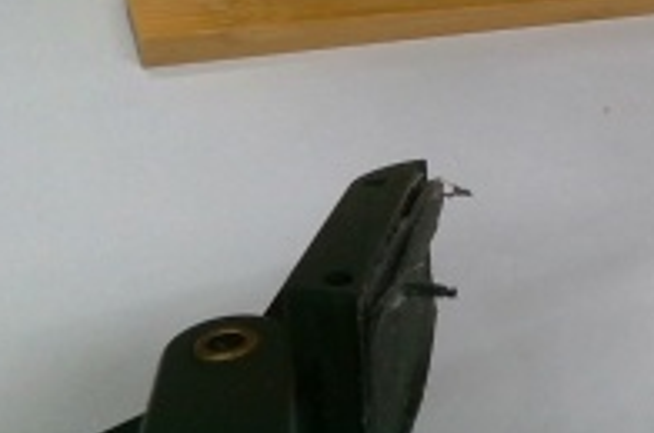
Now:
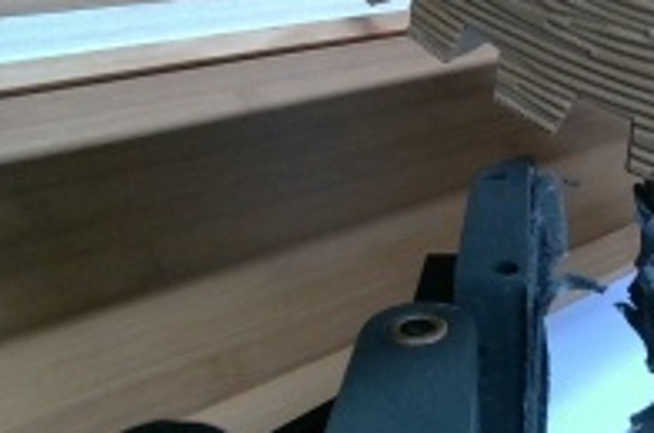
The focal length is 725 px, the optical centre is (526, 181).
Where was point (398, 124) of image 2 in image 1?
out of view
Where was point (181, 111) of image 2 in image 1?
out of view
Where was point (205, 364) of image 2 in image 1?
out of view
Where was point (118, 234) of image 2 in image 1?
out of view
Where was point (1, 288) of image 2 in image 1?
out of view
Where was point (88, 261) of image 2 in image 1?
out of view
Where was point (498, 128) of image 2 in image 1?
out of view
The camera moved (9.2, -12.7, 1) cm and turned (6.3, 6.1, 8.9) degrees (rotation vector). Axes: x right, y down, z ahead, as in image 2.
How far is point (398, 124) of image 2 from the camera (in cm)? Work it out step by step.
Match in image 1: out of view, so can't triangulate
Depth by eye ≈ 39.0 cm
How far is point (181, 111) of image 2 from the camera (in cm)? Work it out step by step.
Match in image 1: out of view, so can't triangulate
Depth by eye ≈ 35.1 cm
